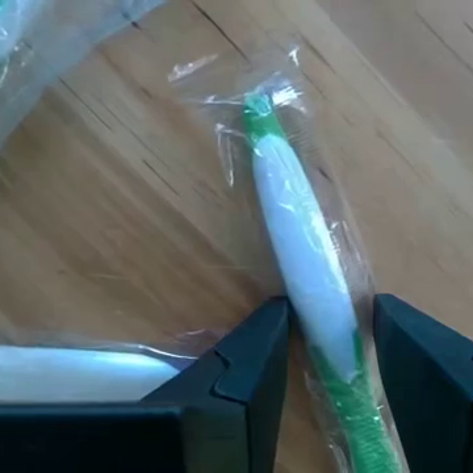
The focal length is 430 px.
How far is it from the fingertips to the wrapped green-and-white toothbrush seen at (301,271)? roughly 16 millimeters
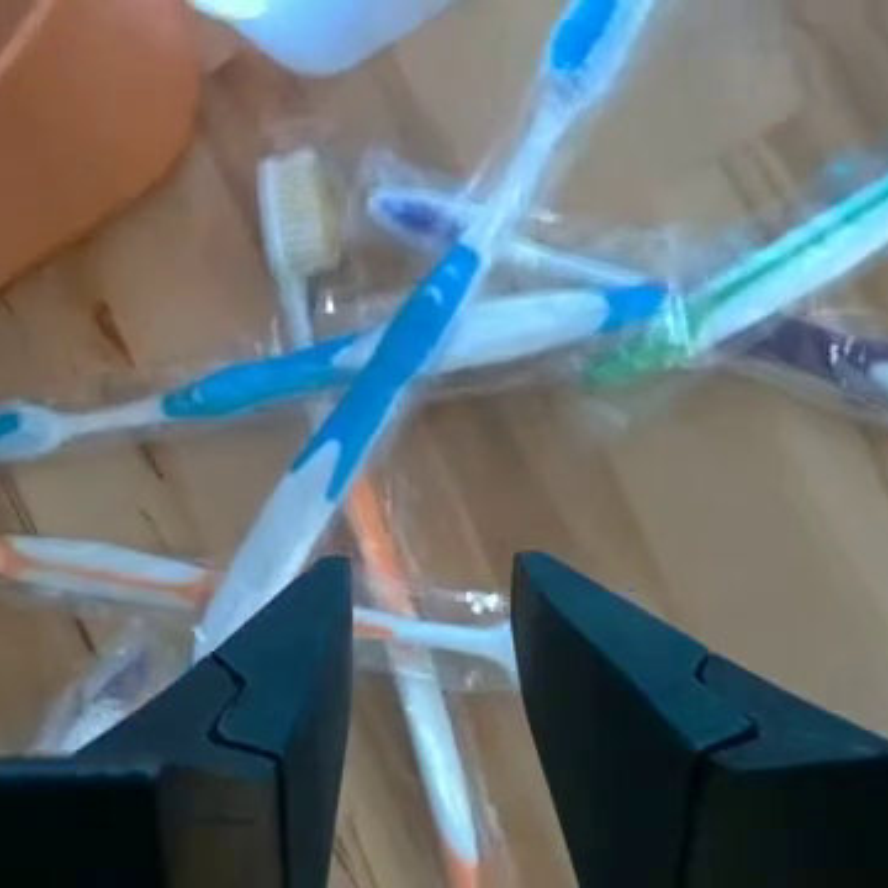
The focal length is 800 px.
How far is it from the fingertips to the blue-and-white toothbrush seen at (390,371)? roughly 69 millimeters
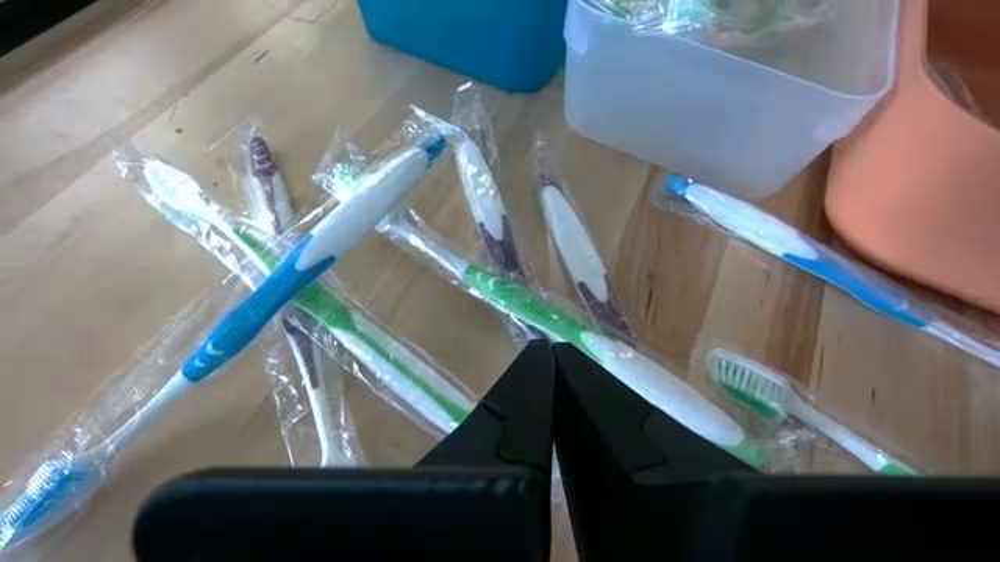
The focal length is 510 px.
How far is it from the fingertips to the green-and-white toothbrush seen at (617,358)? roughly 71 millimeters
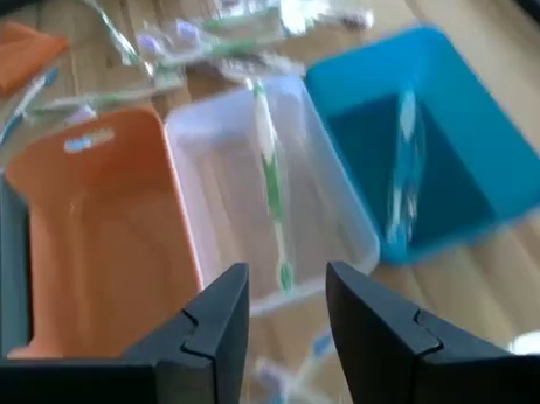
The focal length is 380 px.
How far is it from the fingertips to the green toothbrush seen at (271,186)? roughly 214 millimeters
